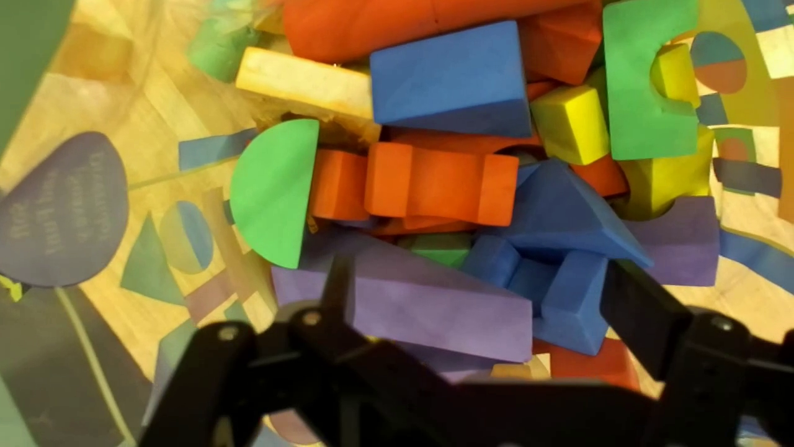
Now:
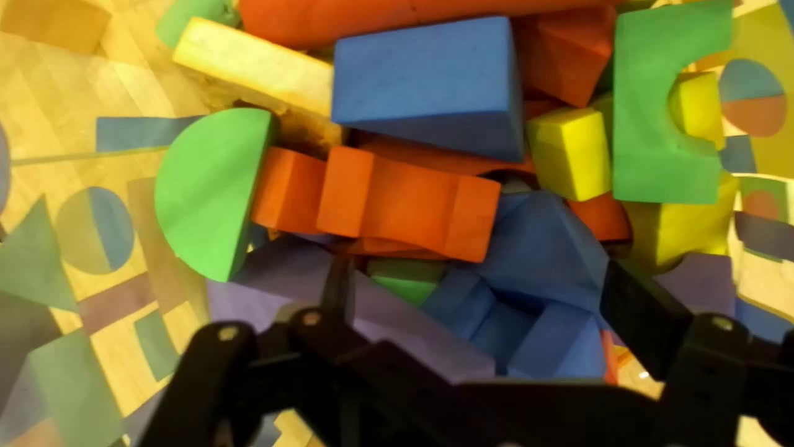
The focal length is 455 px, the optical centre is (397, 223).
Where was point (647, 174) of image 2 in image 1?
[639, 136]
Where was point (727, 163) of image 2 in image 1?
[703, 118]
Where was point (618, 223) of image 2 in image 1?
[616, 179]
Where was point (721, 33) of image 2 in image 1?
[690, 12]
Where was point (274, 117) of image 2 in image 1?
[321, 124]
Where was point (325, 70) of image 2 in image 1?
[363, 80]
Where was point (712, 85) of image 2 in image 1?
[685, 55]
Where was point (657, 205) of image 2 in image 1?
[648, 160]
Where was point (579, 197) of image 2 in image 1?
[584, 162]
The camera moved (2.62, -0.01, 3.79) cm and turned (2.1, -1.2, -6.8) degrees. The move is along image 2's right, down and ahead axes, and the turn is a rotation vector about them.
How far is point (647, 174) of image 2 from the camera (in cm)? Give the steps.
In image 1: (639, 136)
Lens distortion: small
With the camera's turn undone = (639, 136) rotated by (-2.1, 1.2, 6.8) degrees = (658, 182)
Parallax in x = 658 − 647 = 11 px
Pixels from centre = 658 − 397 = 261 px
Depth = (focal length × move right − pixels from centre × move ahead) ÷ parallax = (455 × 2.62 − 261 × 3.79) ÷ 11 = (1192.1 − 989.19) ÷ 11 = 202.91 ÷ 11 = 18.4 cm
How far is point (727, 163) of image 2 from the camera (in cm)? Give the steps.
In image 1: (703, 118)
Lens distortion: small
With the camera's turn undone = (703, 118) rotated by (-2.1, 1.2, 6.8) degrees = (724, 172)
Parallax in y = 172 − 163 = 9 px, too small to triangulate
Depth ≈ 21.9 cm
